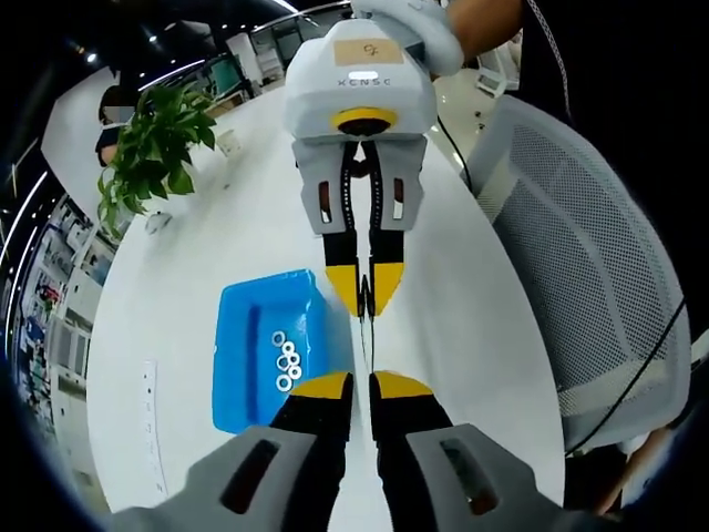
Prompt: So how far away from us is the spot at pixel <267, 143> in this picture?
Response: 571 millimeters.

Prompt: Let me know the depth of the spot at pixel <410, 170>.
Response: 139 millimeters.

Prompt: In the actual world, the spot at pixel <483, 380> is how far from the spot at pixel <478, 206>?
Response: 234 millimeters.

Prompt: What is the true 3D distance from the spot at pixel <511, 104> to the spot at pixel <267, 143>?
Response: 609 millimeters.

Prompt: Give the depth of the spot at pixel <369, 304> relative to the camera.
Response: 175 millimeters.

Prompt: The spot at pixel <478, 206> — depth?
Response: 299 millimeters.

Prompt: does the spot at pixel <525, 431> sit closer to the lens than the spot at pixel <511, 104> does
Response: Yes.

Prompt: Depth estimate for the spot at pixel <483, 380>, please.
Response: 188 millimeters.

